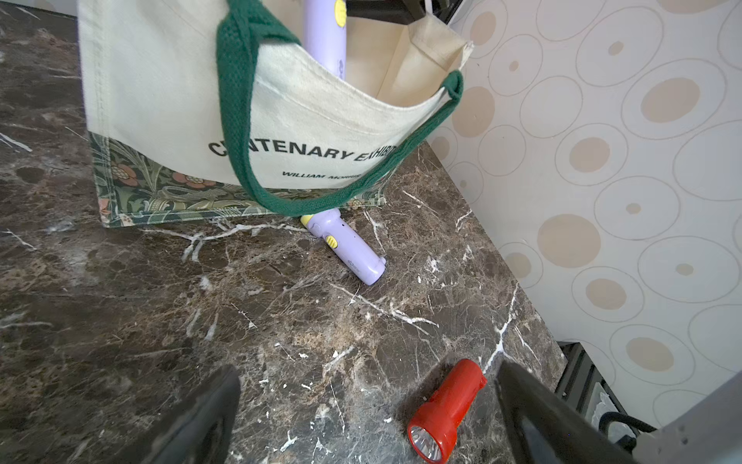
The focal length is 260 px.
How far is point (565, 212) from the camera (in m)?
0.519
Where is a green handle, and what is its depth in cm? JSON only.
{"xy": [248, 26], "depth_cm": 11.1}
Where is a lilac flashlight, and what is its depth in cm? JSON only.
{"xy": [325, 224], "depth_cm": 31.9}
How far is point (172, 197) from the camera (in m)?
0.245
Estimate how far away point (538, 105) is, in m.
0.517
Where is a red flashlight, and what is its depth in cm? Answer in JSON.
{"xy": [439, 416], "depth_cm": 26.8}
